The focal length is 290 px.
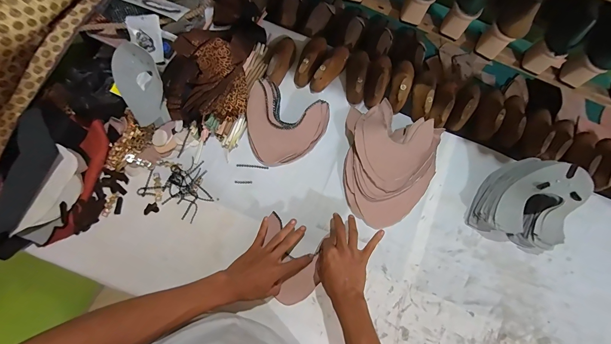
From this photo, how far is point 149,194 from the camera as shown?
610 mm

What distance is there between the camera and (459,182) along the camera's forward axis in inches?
25.80

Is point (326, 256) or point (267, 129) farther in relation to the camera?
point (267, 129)

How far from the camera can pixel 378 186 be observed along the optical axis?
609 millimetres

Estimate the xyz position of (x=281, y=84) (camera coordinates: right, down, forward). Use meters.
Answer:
(-0.058, -0.210, 0.689)

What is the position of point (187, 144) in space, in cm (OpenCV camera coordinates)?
(-26.2, -6.2, 63.6)

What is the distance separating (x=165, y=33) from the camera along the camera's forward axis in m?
0.639

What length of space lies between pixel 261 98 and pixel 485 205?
0.532 meters

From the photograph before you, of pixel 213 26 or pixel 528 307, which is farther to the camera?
pixel 213 26

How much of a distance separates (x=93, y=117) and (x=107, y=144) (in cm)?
6.0

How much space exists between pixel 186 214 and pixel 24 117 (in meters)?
0.370

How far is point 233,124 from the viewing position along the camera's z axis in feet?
2.089

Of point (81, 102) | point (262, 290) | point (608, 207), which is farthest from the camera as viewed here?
point (608, 207)

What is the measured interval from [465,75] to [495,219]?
492 mm

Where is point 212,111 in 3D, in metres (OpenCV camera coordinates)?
(-0.196, -0.127, 0.601)

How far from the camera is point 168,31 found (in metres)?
0.637

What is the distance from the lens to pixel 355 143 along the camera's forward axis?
2.030 feet

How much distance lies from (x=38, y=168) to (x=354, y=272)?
2.112 feet

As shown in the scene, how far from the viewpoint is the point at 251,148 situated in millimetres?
646

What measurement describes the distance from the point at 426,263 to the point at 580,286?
33.5 cm

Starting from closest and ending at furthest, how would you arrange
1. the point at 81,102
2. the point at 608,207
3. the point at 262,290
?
1. the point at 262,290
2. the point at 81,102
3. the point at 608,207

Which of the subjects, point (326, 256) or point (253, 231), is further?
point (253, 231)

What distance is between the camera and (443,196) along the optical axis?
25.52 inches
